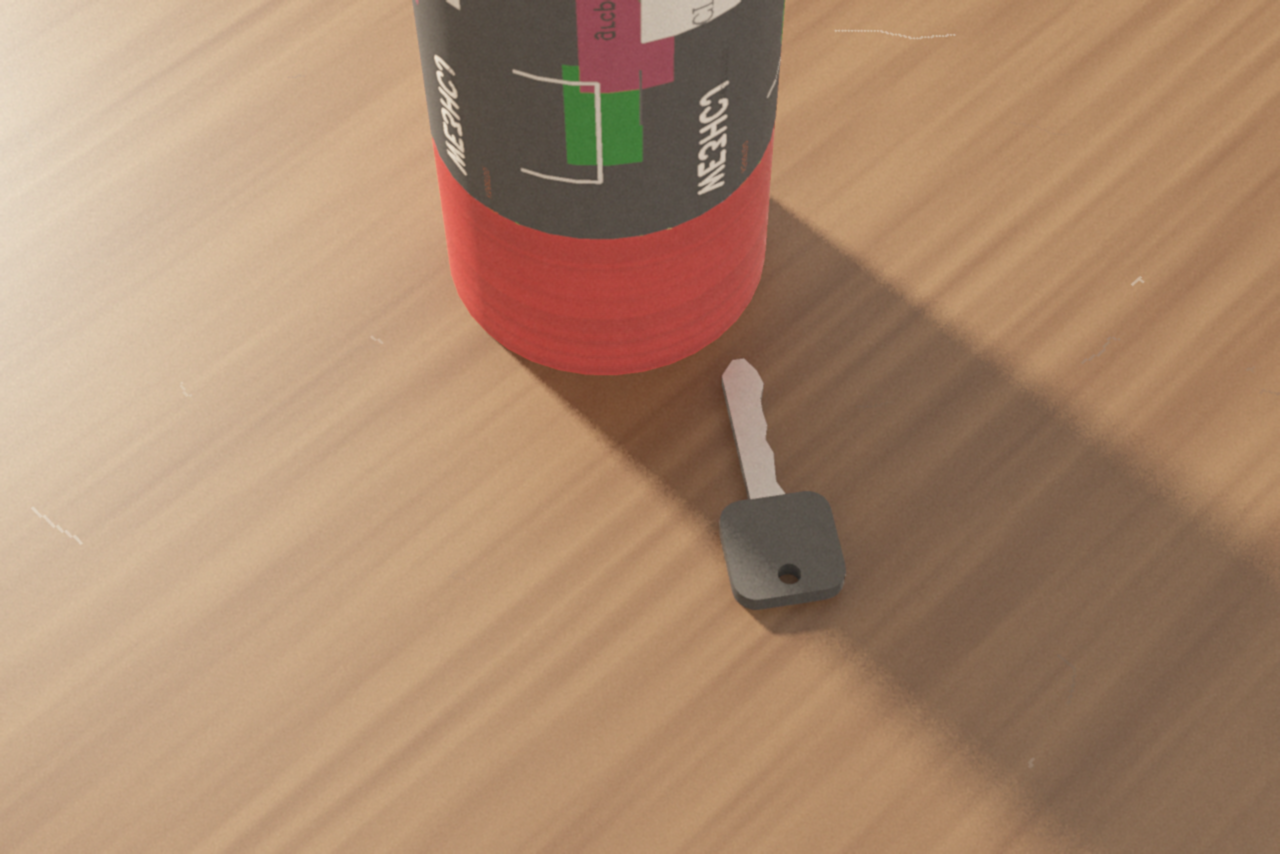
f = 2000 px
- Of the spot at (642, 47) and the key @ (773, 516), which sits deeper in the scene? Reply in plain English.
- Between the spot at (642, 47) and the key @ (773, 516), the one lying at greater depth is the key @ (773, 516).
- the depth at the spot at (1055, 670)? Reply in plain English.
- Measured from the camera, the spot at (1055, 670) is 33.1cm away.
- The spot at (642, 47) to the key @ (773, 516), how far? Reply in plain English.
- Going straight from the spot at (642, 47) to the key @ (773, 516) covers 9.0cm.
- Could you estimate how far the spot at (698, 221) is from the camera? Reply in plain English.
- The distance between the lens and the spot at (698, 221) is 33.3cm.
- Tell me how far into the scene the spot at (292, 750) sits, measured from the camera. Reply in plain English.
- The spot at (292, 750) lies at roughly 32.4cm from the camera.
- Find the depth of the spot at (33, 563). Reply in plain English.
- The spot at (33, 563) lies at roughly 34.2cm from the camera.
